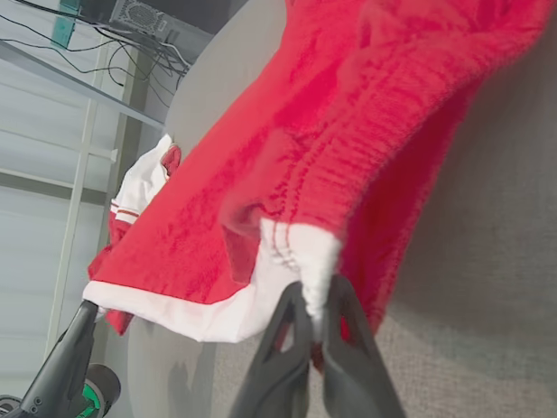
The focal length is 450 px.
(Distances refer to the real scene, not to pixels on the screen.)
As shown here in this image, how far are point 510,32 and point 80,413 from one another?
345mm

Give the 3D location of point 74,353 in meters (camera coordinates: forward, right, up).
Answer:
(0.303, -0.135, -0.096)

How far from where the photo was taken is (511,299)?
14.4cm

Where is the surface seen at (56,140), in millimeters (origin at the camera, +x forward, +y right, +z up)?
(1973, -946, 293)

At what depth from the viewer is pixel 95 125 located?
6.590 ft

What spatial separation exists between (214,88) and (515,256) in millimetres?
420

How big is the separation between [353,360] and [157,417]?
405 millimetres

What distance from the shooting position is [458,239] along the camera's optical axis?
0.167m

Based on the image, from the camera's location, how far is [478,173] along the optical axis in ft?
0.545

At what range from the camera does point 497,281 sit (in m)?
0.149

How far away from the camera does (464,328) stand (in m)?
0.157

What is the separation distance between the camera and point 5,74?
74.18 inches

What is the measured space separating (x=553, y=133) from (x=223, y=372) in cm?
25.7

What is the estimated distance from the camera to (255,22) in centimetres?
45.4

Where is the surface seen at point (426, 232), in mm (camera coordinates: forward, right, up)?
(182, 62, -10)

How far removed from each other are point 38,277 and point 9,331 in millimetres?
247

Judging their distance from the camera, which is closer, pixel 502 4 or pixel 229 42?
pixel 502 4

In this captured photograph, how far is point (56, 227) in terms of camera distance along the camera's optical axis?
6.507ft

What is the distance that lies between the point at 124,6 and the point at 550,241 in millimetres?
1244
